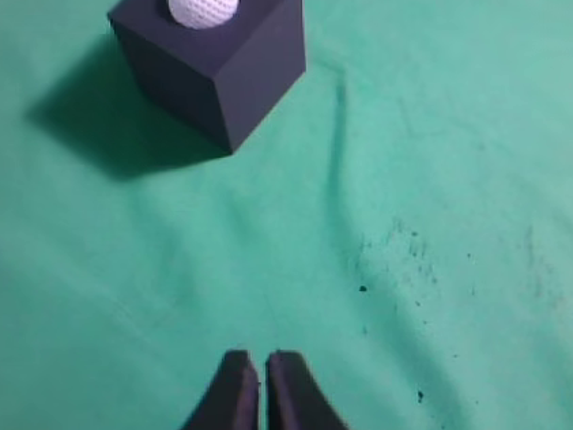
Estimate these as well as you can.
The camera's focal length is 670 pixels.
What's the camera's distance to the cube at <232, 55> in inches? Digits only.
14.1
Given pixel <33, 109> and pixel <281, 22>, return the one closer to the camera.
pixel <281, 22>
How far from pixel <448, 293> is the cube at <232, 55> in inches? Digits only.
7.0
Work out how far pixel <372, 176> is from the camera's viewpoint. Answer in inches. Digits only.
16.3
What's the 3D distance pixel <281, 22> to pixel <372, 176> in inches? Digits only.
4.3
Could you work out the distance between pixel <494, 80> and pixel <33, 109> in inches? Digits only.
12.2
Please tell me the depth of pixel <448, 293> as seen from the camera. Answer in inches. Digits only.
15.0
